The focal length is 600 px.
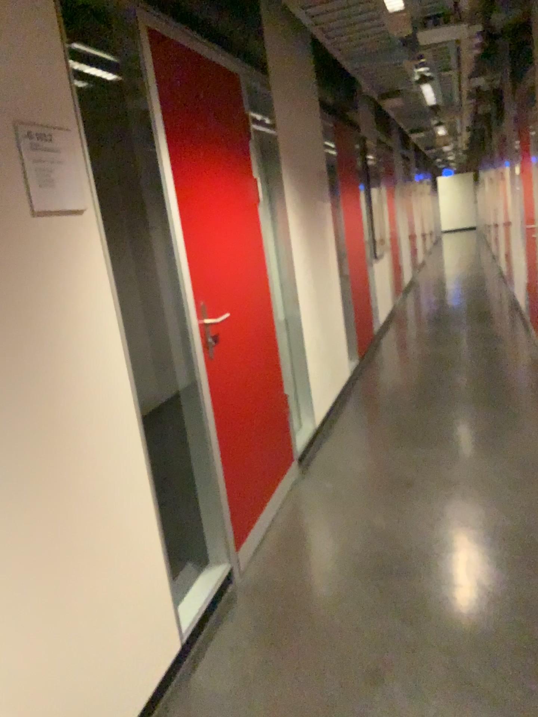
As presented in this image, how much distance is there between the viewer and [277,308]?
3.38 meters

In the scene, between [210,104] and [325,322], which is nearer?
[210,104]

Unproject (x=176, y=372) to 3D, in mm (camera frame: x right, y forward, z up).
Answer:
(-347, 2299, -83)

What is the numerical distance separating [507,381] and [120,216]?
2.98 metres

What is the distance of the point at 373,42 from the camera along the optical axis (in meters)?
3.59

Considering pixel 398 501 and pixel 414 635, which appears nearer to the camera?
pixel 414 635

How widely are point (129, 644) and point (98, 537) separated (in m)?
0.36

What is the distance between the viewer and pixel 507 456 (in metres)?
3.23

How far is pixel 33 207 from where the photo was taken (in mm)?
1439

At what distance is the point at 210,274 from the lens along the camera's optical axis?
242cm

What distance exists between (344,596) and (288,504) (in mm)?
830

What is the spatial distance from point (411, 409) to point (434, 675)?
2.46m

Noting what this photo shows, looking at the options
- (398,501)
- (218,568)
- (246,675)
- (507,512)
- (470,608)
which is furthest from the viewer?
(398,501)

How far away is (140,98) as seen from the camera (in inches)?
81.4

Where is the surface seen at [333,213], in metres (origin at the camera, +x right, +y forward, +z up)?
(0.52, 4.79, 1.09)

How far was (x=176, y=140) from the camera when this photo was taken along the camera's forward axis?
7.24ft

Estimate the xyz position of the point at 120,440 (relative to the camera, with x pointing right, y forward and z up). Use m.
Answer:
(-0.42, 1.73, -0.26)

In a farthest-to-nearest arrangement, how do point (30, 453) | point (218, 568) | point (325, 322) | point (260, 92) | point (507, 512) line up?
point (325, 322)
point (260, 92)
point (507, 512)
point (218, 568)
point (30, 453)

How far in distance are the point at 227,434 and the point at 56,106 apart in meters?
1.39

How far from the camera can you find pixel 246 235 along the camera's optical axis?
2887 millimetres

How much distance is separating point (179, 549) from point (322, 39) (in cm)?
286

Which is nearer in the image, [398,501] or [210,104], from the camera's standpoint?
[210,104]

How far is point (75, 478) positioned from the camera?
1.53 metres
